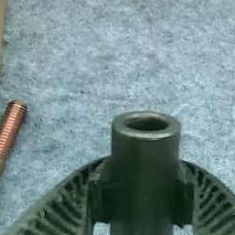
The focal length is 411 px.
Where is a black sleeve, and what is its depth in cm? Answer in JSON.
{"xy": [144, 177], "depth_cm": 10.7}
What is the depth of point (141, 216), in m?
0.110
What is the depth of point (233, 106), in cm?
20.3
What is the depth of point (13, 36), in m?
0.220
